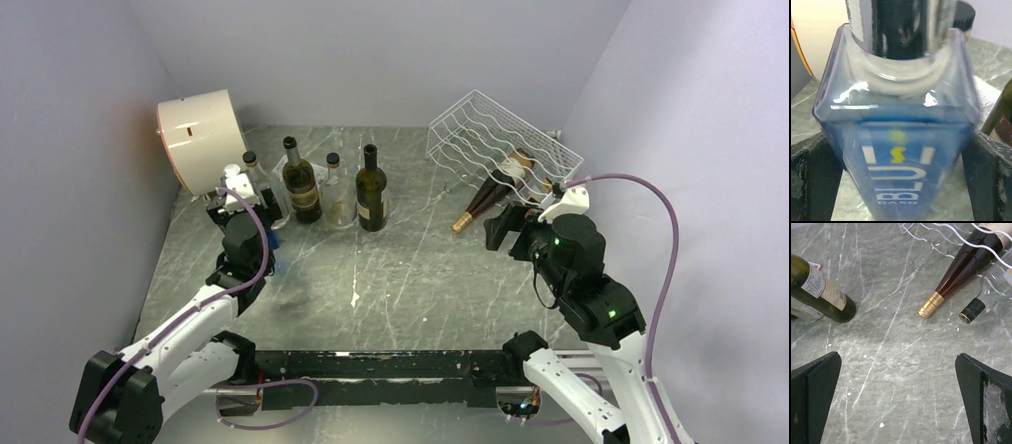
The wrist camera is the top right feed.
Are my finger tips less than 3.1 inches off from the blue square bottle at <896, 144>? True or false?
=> true
